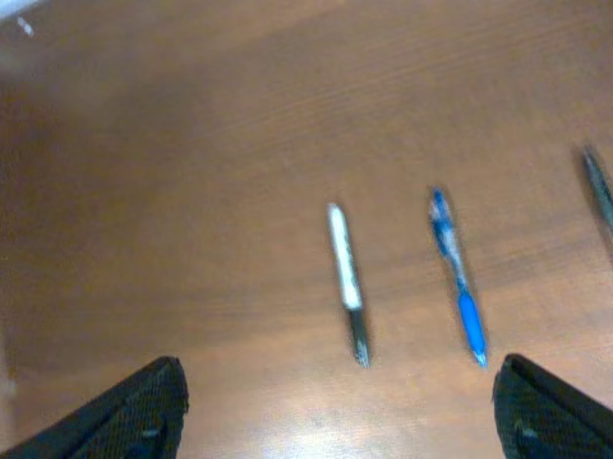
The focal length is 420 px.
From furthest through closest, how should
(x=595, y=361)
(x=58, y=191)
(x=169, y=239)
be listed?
1. (x=58, y=191)
2. (x=169, y=239)
3. (x=595, y=361)

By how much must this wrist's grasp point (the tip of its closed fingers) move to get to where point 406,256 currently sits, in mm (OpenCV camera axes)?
(76, -11, 247)

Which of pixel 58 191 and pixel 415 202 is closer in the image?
pixel 415 202

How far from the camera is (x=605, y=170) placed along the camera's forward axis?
0.292 meters

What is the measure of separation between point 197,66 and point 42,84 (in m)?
0.204

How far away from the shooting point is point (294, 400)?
0.371 meters

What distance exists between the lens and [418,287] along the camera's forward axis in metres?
0.337

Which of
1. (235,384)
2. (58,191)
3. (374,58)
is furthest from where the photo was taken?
(58,191)

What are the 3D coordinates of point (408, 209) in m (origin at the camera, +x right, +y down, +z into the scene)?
(0.086, -0.017, 0.344)

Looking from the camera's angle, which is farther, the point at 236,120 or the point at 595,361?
the point at 236,120

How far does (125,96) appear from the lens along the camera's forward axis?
457 mm

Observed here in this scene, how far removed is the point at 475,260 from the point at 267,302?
0.187 metres

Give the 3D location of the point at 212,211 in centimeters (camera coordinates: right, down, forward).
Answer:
(-8.9, -1.8, 41.1)

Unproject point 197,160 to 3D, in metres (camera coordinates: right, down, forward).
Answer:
(-0.107, -0.069, 0.421)

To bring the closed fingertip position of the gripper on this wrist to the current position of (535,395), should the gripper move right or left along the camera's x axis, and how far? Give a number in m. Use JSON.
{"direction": "right", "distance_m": 0.034}

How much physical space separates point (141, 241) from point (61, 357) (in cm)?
15.9

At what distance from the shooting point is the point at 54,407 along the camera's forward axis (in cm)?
46.7

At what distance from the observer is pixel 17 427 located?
1.588ft

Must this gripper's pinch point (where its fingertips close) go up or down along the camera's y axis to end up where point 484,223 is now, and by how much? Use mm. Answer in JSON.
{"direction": "up", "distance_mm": 39}

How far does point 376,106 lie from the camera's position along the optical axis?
35.9 centimetres

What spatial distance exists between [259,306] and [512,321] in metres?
0.217

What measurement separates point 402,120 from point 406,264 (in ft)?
0.405

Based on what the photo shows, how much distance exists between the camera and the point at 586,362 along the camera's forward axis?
0.290 meters

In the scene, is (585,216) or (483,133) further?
(483,133)

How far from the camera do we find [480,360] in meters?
0.313

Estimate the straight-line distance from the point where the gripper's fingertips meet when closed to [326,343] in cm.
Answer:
27.6

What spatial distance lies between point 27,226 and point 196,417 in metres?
0.293
